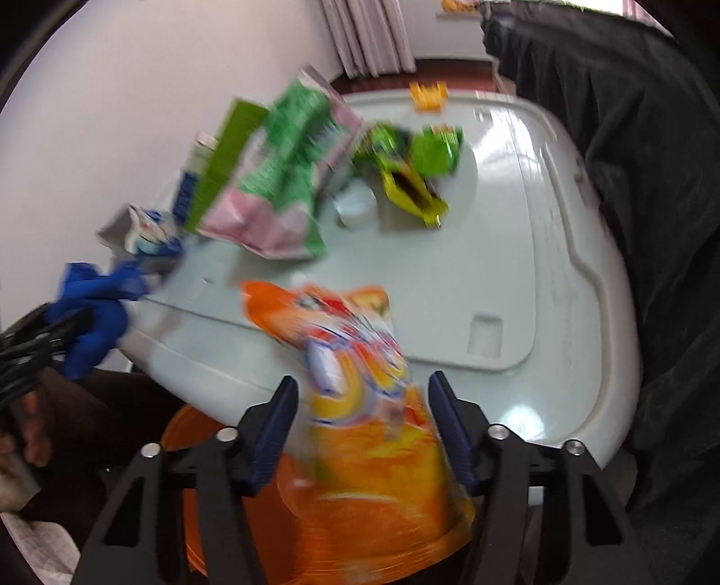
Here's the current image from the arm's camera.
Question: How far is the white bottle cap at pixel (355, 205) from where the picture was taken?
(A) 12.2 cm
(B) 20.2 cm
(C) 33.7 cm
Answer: B

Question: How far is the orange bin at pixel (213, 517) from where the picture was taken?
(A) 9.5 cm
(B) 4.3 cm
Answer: B

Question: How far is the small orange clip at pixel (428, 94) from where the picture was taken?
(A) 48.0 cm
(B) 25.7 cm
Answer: B

